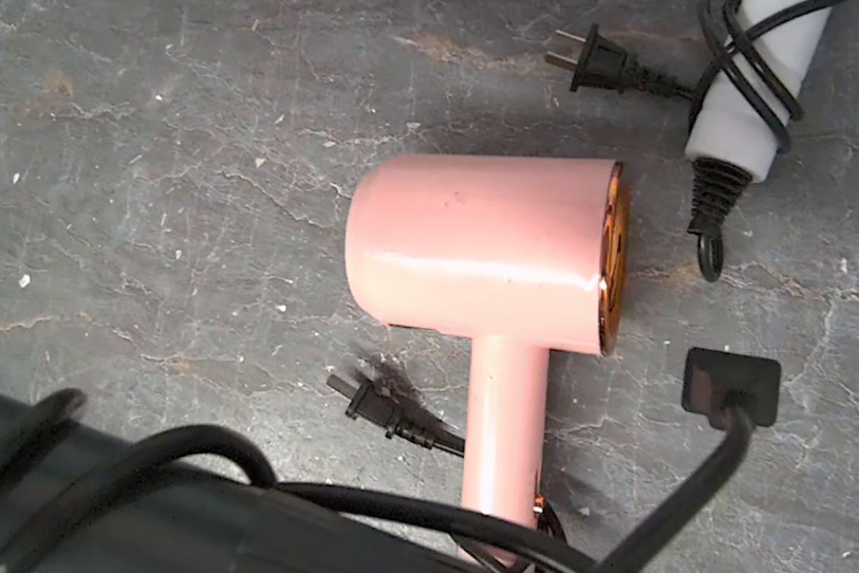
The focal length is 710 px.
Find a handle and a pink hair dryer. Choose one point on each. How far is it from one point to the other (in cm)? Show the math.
Handle: at (506, 366), depth ≈ 29.7 cm
Pink hair dryer: at (485, 242), depth ≈ 27.7 cm
Gap in the image plane ≈ 4.8 cm
Depth gap = 29.7 - 27.7 = 2.0 cm
Straight-line distance = √(gap in the image plane² + depth gap²) = √(4.8² + 2.0²) = 5.2 cm
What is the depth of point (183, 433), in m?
0.150
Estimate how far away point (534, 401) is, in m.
0.299
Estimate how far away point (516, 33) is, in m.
0.354
